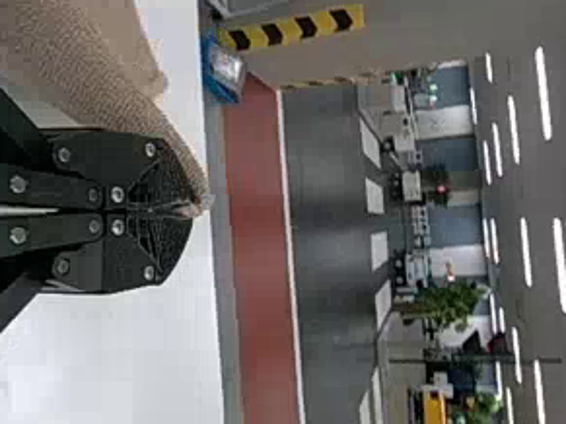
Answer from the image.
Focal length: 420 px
How much distance separates the camera from the spot at (x=226, y=271)? Tell me briefly. That's 2.3 meters.
Out of the spot at (x=428, y=160) and the spot at (x=286, y=20), which is closer in? Tell me briefly. The spot at (x=286, y=20), it seems.
Which sits closer to the camera, the spot at (x=362, y=312) or the spot at (x=246, y=211), in this frame? Tell me briefly. The spot at (x=246, y=211) is closer.
Tell me how far into the scene the spot at (x=232, y=335) sits, measured from the camera. Tell me briefly. That's 2.2 meters.
Tell me the distance from the viewpoint to the spot at (x=382, y=34). Tell me briefly. The depth is 2.2 meters.
